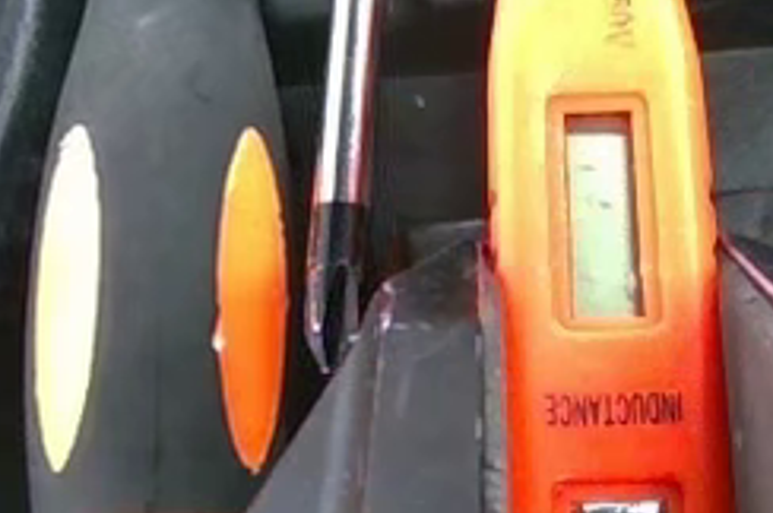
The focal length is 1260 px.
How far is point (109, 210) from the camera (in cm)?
11.1
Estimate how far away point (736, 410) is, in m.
0.08
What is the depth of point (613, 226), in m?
0.09
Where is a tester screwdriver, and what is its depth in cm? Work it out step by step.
Location: (597, 248)
Opposite edges: (493, 206), (712, 199)
Apparent size = √((712 - 493)² + (206 - 199)²) = 219 px
True size ≈ 1.6 cm
Depth = focal length · true size / apparent size = 1260 · 1.6 / 219 = 9.2 cm
